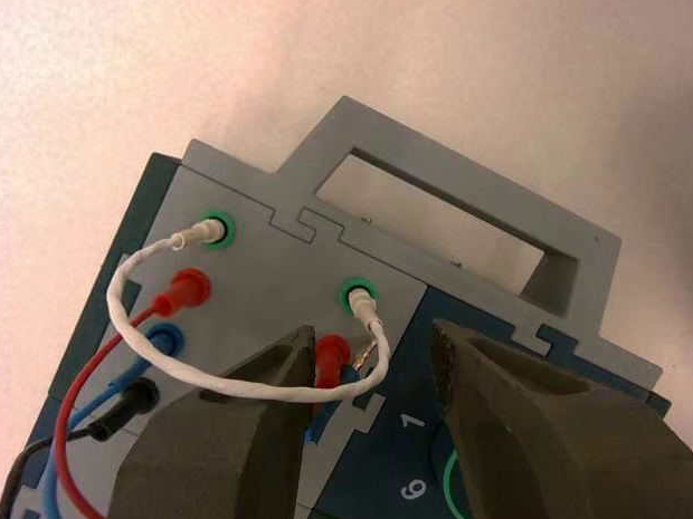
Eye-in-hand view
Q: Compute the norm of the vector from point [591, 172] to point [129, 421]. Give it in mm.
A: 251 millimetres.
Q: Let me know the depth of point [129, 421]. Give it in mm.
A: 175 millimetres.
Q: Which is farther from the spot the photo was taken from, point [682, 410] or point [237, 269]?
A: Point [682, 410].
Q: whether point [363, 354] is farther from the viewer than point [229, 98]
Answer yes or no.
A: No.
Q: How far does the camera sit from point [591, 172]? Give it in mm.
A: 259 millimetres.
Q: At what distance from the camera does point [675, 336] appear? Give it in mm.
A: 276 millimetres.
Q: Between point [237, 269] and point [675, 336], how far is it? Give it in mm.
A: 253 millimetres.
